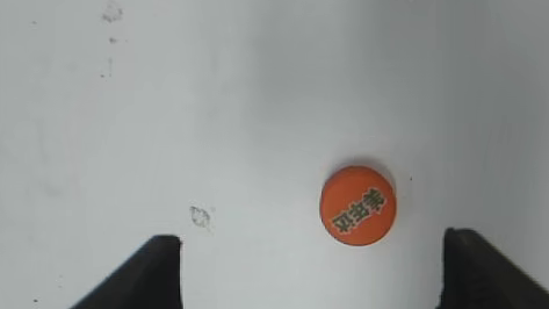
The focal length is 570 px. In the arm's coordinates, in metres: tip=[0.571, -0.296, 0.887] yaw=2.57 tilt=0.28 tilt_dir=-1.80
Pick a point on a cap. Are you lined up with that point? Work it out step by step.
Cap: pixel (356, 202)
Going straight down, the gripper lands at: (331, 185)
Error right in the image ≈ 0.009 m
Error up in the image ≈ -0.006 m
Image right, in the arm's axes = (cos(yaw), sin(yaw)) = (cos(2.57), sin(2.57)) = (-0.841, 0.541)
Image up, in the arm's axes = (-sin(yaw), cos(yaw)) = (-0.541, -0.841)
Move = error right × image right + error up × image up = 0.009 × (-0.841, 0.541) + (-0.006) × (-0.541, -0.841) = (-0.004, 0.010) m
New position = tip + move = (0.571, -0.296) + (-0.004, 0.010) = (0.567, -0.286) m
Length of the move = √((-0.004)² + 0.010²) = 0.011 m
Lined up (within 0.02 m)? 0.011 < 0.02, so yes
